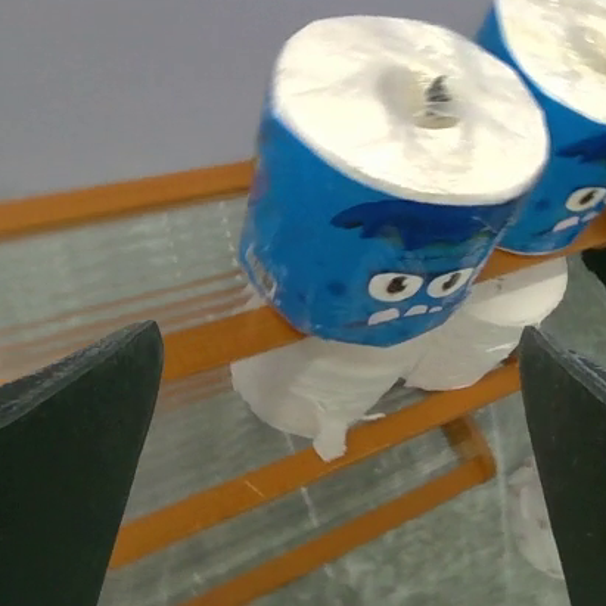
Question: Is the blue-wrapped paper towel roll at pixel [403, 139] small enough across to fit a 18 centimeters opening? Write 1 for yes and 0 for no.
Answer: 1

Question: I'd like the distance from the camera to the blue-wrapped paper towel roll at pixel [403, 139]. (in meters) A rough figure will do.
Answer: ~0.23 meters.

